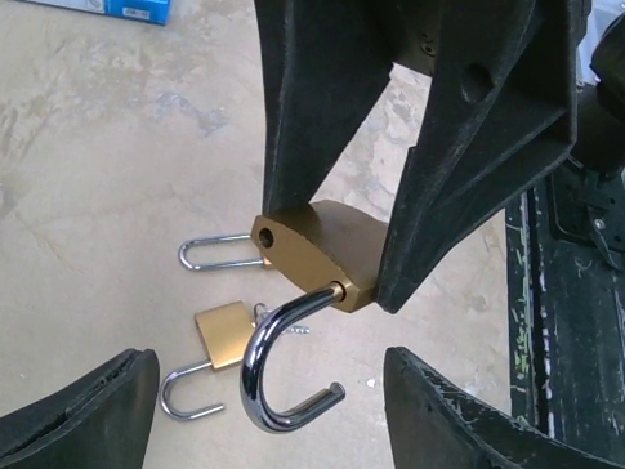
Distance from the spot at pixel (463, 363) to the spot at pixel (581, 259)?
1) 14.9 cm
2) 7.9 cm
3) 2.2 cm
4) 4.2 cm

1

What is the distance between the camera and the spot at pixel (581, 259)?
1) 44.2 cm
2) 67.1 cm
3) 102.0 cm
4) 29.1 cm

1

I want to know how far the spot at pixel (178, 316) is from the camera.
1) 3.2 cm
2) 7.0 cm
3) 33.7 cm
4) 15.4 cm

3

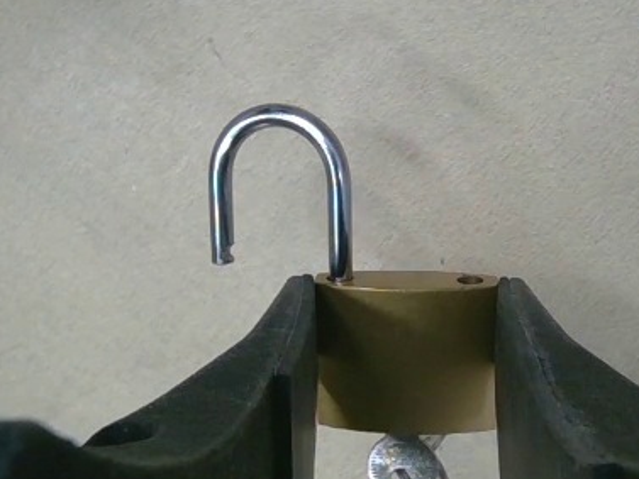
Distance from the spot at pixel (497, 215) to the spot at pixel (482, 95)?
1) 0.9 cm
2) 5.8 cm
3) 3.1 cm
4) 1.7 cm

3

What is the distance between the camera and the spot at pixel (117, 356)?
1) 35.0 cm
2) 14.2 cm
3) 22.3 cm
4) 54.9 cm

3

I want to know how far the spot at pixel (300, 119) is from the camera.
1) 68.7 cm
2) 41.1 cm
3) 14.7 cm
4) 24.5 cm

3

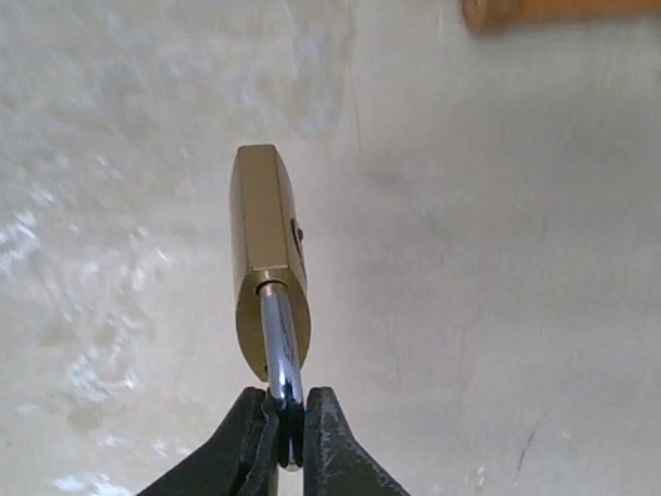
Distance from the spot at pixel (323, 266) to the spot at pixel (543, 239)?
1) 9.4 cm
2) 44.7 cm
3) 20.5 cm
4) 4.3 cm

1

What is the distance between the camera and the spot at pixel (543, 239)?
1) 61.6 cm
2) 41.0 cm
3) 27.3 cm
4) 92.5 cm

3

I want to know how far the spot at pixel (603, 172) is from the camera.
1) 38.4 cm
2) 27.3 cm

2

